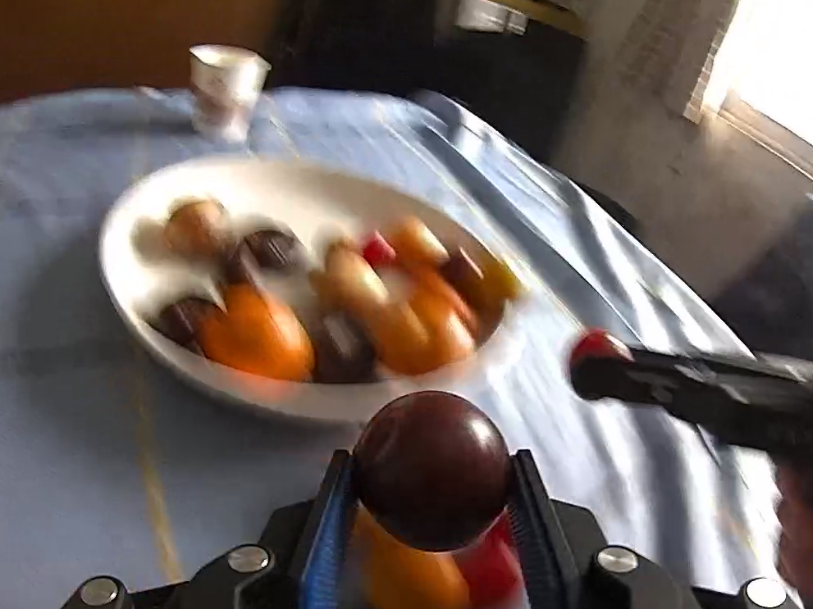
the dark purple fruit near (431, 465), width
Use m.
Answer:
0.038m
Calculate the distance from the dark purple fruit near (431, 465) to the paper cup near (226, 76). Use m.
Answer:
0.456m
